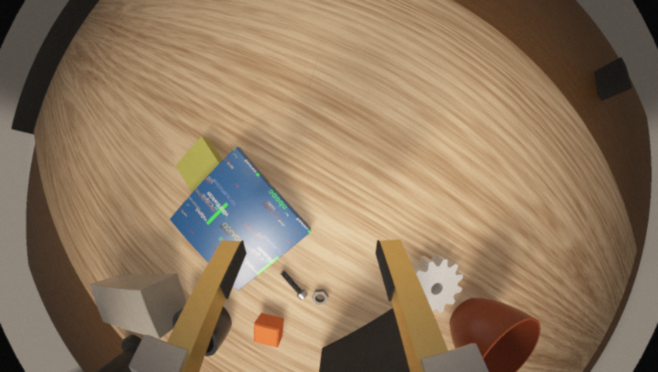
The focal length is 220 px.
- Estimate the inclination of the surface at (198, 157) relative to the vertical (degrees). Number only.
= 90
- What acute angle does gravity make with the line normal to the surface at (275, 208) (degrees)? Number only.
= 15
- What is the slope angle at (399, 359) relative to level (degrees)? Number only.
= 90
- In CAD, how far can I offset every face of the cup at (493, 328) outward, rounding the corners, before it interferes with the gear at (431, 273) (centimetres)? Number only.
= 1.7
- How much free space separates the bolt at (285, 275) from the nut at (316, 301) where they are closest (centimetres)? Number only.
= 0.5
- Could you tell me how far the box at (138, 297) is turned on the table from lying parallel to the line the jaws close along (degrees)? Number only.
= 11
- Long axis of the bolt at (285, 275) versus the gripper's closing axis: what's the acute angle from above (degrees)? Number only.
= 52
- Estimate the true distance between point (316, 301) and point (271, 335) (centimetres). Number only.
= 5.4
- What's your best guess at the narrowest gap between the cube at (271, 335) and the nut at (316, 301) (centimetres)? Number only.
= 3.8
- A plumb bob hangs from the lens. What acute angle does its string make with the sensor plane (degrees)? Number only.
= 86
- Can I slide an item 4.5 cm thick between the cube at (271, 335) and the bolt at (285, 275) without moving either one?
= no
